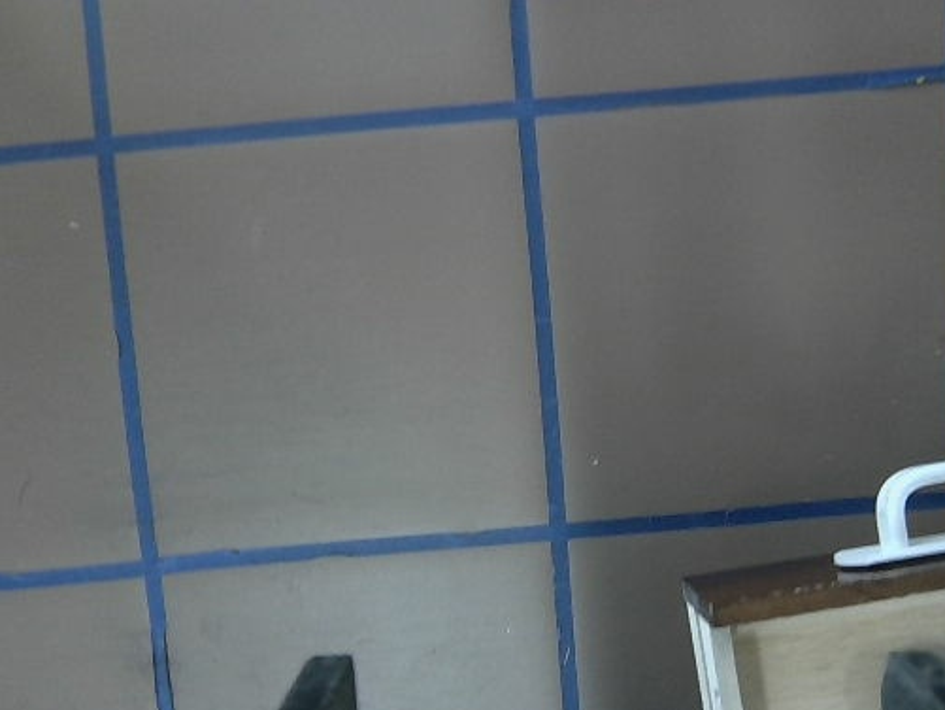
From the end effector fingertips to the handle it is 23.1 cm.
